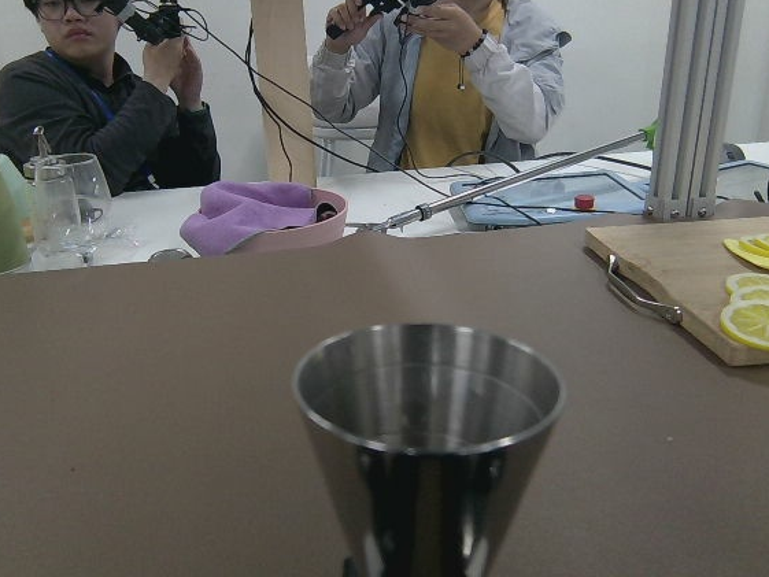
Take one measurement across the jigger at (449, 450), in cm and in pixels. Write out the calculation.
Actual size ≈ 3.7 cm
Edges: (315, 450), (540, 450)
Size in the image = 540 − 315 = 225 px
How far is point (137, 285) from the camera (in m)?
0.594
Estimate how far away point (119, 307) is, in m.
0.552
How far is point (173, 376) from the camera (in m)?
0.445
